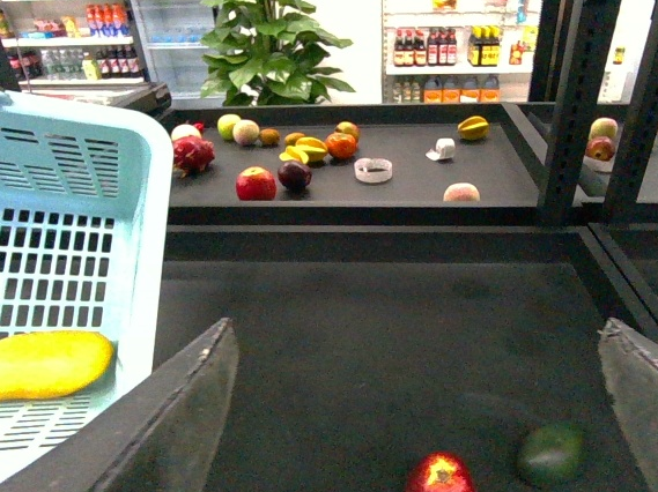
Question: Relative to the hand, does the basket seen at <86, 169> fall on the left or right?
Answer: left

Question: Along the viewing direction, how far away is the basket seen at <86, 169> in centimetres?
Answer: 43.6

